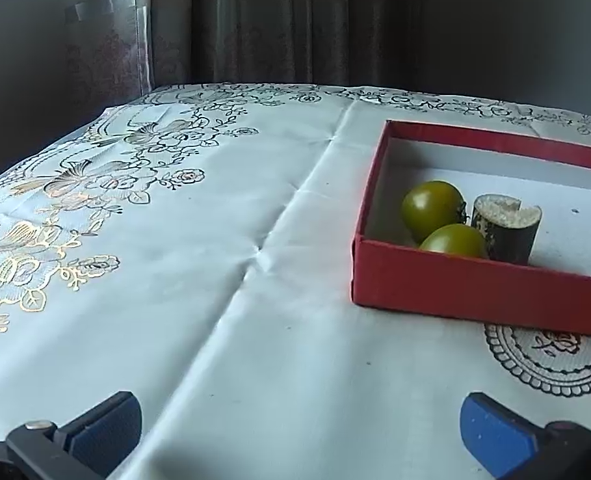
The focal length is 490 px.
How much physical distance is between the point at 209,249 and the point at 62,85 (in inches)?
24.44

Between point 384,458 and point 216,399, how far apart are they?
2.53 inches

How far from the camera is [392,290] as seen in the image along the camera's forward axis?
0.204m

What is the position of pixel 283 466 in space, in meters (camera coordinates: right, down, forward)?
(-0.004, 0.072, 0.142)

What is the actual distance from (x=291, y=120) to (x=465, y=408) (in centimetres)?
38.1

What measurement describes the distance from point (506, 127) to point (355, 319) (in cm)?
35.3

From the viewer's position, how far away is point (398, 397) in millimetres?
168

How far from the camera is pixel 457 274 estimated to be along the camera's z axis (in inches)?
7.47

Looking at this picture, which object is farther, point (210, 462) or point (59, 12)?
point (59, 12)

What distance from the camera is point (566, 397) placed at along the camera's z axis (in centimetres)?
16.2

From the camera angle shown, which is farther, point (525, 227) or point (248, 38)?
point (248, 38)

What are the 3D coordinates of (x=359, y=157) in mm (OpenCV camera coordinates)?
(49, -65, 373)

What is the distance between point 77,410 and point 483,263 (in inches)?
6.61

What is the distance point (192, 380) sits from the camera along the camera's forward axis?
0.177 metres

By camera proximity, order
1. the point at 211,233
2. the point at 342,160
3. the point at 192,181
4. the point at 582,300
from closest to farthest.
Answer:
1. the point at 582,300
2. the point at 211,233
3. the point at 192,181
4. the point at 342,160

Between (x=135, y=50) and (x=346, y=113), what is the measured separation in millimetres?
360

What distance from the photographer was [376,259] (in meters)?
0.198

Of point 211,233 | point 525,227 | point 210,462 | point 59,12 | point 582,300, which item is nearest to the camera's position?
point 210,462

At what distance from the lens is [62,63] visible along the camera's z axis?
69.9 centimetres

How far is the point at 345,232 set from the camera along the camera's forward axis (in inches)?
10.74

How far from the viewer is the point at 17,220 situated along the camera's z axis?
300 millimetres

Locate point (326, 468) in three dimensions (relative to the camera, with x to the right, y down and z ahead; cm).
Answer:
(1.0, 7.2, 14.1)

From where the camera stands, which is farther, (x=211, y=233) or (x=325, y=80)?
(x=325, y=80)
